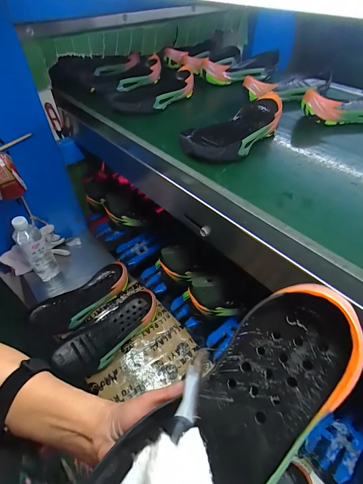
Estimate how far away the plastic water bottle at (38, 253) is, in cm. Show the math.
Endpoints: (15, 217), (53, 278)
Physical size: about 19.2 cm
Size in pixels = sqrt((53 - 15)^2 + (278 - 217)^2) = 72 px
Focal length: about 260 px
Depth = focal length * physical size / size in pixels = 260 * 19.2 / 72 = 69.3 cm
